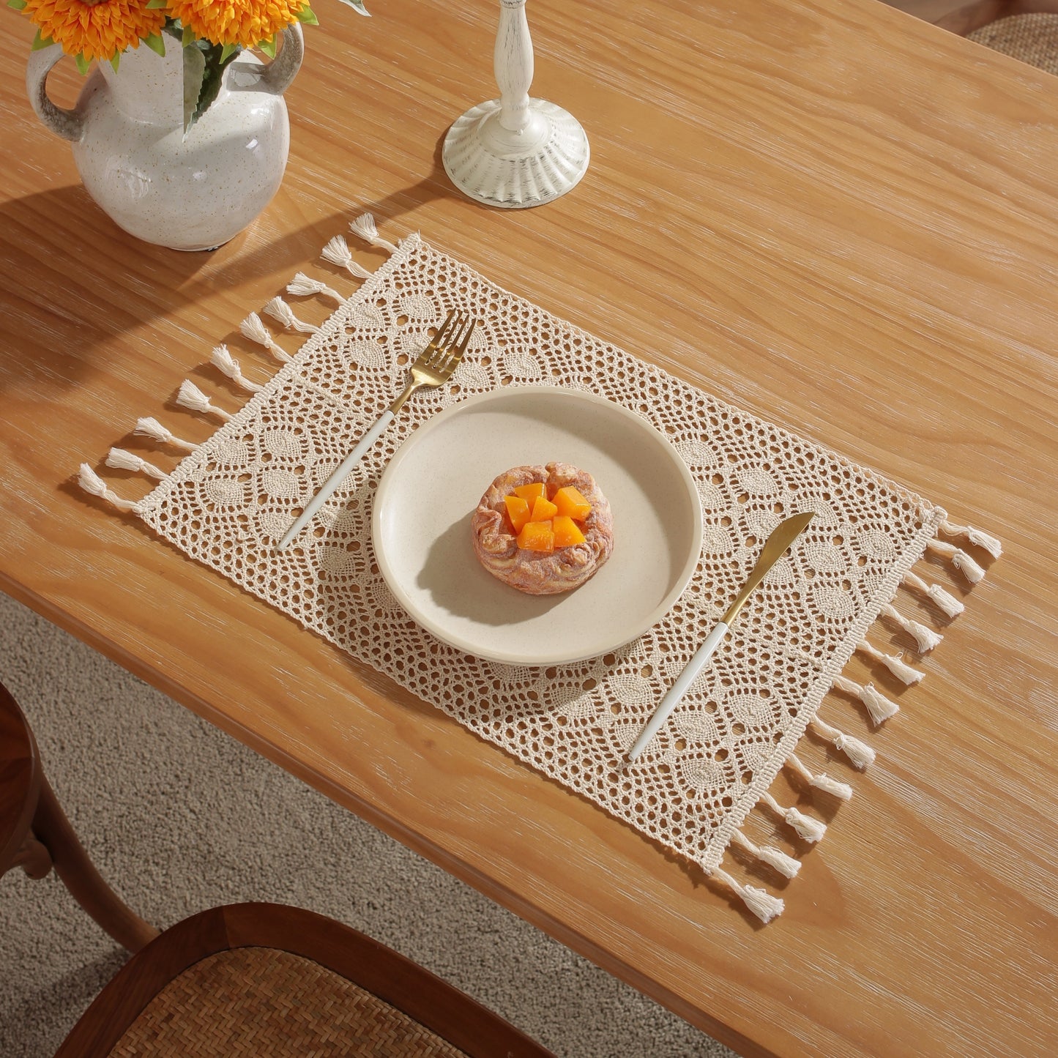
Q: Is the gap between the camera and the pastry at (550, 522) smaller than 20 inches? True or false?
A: False
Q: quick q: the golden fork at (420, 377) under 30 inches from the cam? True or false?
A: False
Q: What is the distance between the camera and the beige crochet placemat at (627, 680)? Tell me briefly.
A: Roughly 39.0 inches.
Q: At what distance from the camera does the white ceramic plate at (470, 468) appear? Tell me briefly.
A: 41.3 inches.
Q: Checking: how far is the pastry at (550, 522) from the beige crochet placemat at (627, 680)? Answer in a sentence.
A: The distance is about 4.4 inches.
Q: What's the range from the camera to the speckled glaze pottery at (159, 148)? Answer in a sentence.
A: I'd say 41.3 inches.
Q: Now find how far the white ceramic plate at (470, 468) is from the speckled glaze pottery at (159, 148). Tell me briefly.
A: Approximately 11.6 inches.
